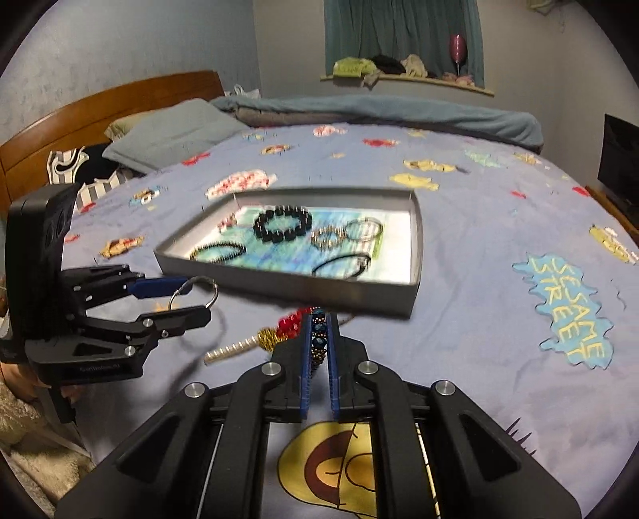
* **depth of the point at (268, 381):** 0.07 m.
* **the point at (286, 440) depth estimate:** 0.12 m.
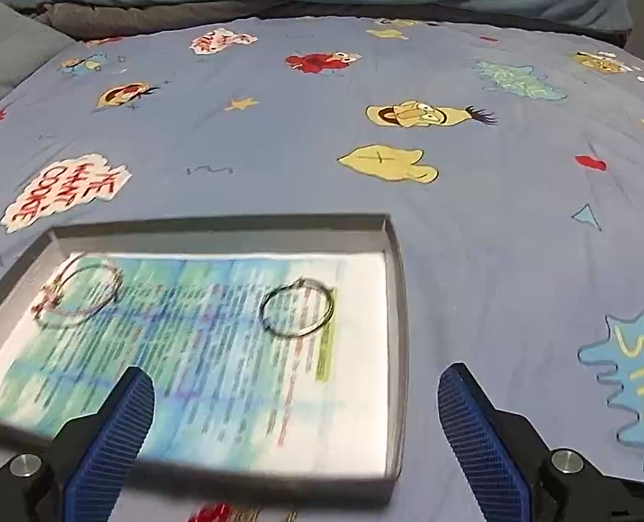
* **depth of the point at (473, 351):** 0.26 m.
* **the point at (515, 153) depth estimate:** 0.45 m.
